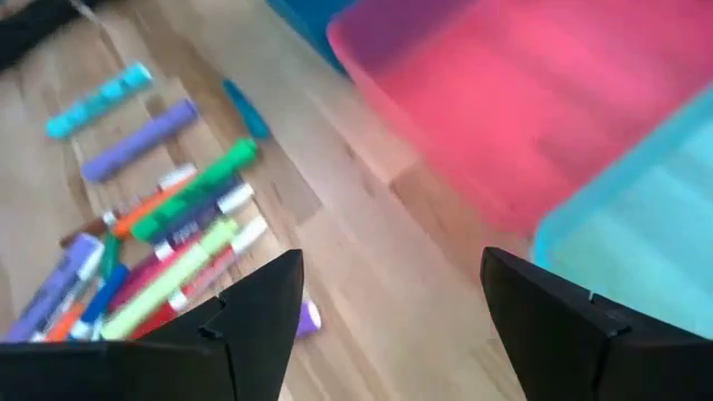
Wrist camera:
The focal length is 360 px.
* **the yellow-green marker at column 154, row 294 lateral displacement from the fingertips:** 16.5 centimeters to the left
* **lateral and vertical gripper move to the pink tray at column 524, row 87:** 10.6 centimeters to the right, then 4.1 centimeters up
* **fingertips to the purple marker at column 167, row 124:** 30.6 centimeters
* **gripper line to the yellow-green marker at column 154, row 294, vertical (wrist cam):** 10.2 centimeters down
